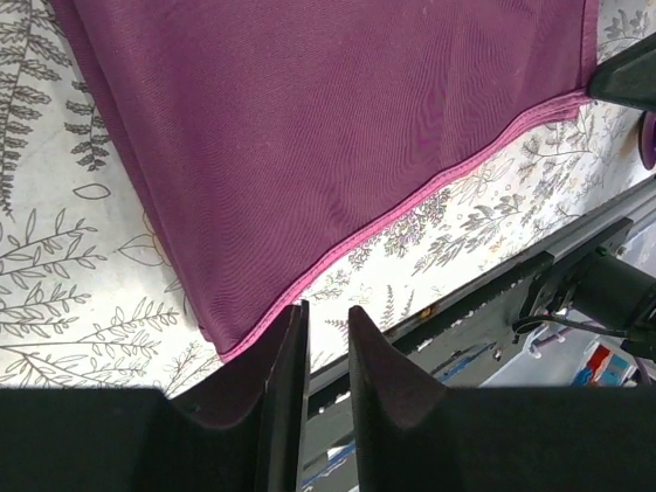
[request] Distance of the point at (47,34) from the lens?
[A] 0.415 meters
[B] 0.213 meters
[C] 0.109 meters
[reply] [C]
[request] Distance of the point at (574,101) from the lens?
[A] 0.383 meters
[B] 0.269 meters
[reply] [B]
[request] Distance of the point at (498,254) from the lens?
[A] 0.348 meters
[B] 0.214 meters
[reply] [A]
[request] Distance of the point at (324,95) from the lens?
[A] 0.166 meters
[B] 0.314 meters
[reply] [A]
